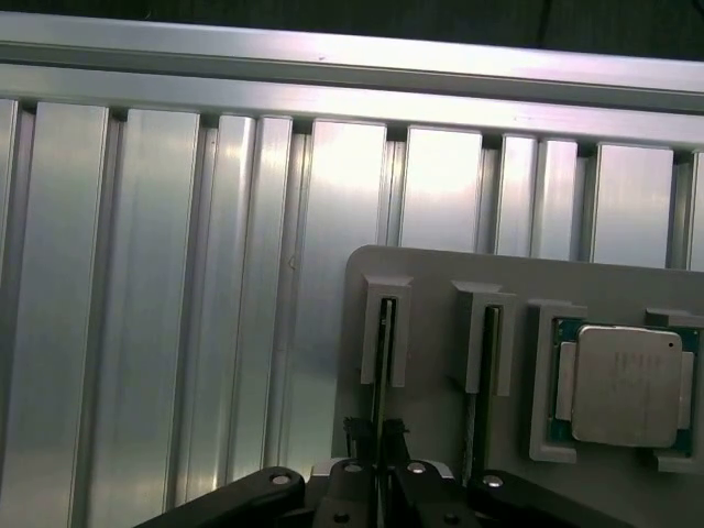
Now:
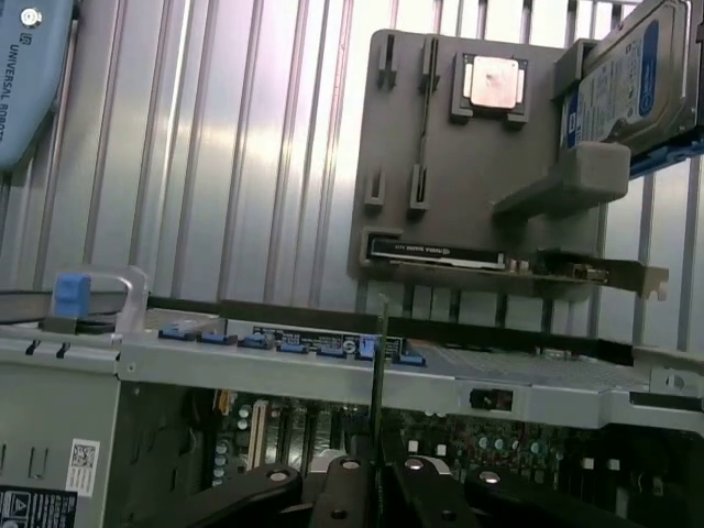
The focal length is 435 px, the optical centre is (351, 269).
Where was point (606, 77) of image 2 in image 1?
out of view
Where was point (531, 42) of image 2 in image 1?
[694, 259]
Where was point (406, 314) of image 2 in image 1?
out of view
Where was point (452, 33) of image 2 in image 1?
[522, 237]
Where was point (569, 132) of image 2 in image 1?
out of view
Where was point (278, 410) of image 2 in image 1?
out of view
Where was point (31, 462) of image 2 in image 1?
out of view
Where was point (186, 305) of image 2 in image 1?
out of view
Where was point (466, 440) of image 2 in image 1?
out of view
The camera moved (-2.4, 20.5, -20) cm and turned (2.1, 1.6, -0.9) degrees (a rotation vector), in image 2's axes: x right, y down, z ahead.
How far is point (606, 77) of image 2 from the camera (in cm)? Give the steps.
Same point in image 1: out of view, so can't triangulate
Depth: about 30.1 cm
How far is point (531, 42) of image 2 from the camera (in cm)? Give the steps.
Same point in image 1: (694, 259)
Lens distortion: small
With the camera's turn undone = (694, 259) rotated by (-2.1, -1.6, 0.9) degrees = (675, 280)
Parallax in y = 280 - 42 = 238 px
Pixels from centre = 280 - 269 = 11 px
Depth = (focal length * move down - pixels from centre * move ahead) / parallax = (435 * 20.5 - 11 * (-20)) / 238 = (8917.5 - (-220)) / 238 = 9137.5 / 238 = 38.4 cm
